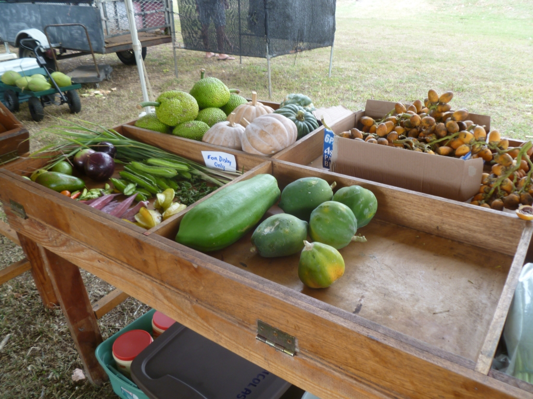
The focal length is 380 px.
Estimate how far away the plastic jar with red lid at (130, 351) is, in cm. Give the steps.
Endpoints: (145, 330), (119, 370)
Real span ≈ 20.1 cm
Apparent span = √((145 − 119)² + (370 − 330)²) = 48 px
Depth = focal length × real span ÷ apparent span = 380 × 20.1 ÷ 48 = 159.1 cm
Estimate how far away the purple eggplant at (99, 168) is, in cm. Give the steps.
Endpoints: (83, 167), (114, 167)
Real span ≈ 12.7 cm
Apparent span = 114 − 83 = 31 px
Depth = focal length × real span ÷ apparent span = 380 × 12.7 ÷ 31 = 155.7 cm
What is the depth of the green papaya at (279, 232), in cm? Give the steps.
Endpoints: (251, 236), (307, 235)
Real span ≈ 14.7 cm
Apparent span = √((307 − 251)² + (236 − 235)²) = 56 px
Depth = focal length × real span ÷ apparent span = 380 × 14.7 ÷ 56 = 99.8 cm
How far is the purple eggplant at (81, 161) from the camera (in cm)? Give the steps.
Endpoints: (90, 148), (77, 169)
Real span ≈ 10.2 cm
Apparent span = √((90 − 77)² + (169 − 148)²) = 25 px
Depth = focal length × real span ÷ apparent span = 380 × 10.2 ÷ 25 = 155.0 cm
